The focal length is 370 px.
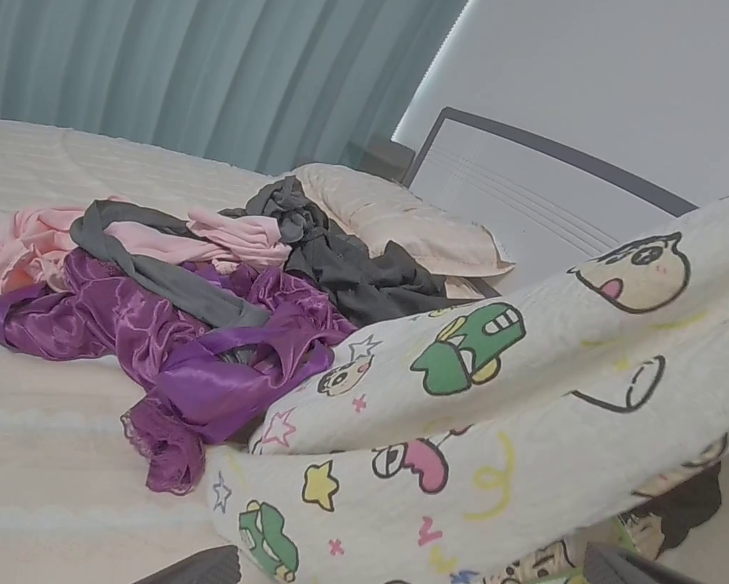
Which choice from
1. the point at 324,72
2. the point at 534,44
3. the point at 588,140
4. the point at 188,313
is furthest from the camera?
the point at 324,72

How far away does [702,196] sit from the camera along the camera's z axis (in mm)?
584

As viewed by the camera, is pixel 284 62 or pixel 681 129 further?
pixel 284 62

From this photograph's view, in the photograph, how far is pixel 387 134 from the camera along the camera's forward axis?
167.6cm

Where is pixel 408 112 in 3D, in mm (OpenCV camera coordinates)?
(179, -793, 1594)

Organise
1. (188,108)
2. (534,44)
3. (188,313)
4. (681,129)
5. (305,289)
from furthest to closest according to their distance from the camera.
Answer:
(188,108) → (534,44) → (681,129) → (305,289) → (188,313)

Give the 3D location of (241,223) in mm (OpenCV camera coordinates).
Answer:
(-146, -83, 442)

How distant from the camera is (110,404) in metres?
0.251

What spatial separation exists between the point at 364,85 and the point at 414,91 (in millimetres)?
224

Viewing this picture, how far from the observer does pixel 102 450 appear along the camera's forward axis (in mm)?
216

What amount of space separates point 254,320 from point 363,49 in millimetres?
1495

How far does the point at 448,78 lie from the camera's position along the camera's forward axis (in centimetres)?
141.2

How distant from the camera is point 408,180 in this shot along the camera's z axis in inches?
56.06

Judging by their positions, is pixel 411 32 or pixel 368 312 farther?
pixel 411 32

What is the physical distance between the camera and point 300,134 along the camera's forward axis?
155.8cm

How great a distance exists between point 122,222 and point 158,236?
0.043m

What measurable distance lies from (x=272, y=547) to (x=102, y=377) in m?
0.211

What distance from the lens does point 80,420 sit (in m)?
0.227

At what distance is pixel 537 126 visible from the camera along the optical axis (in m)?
0.996

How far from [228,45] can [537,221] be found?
121.4 cm

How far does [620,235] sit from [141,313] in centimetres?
88.2

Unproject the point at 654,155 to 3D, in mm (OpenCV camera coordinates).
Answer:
(636, -343, 687)

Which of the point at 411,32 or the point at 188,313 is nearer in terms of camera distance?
the point at 188,313
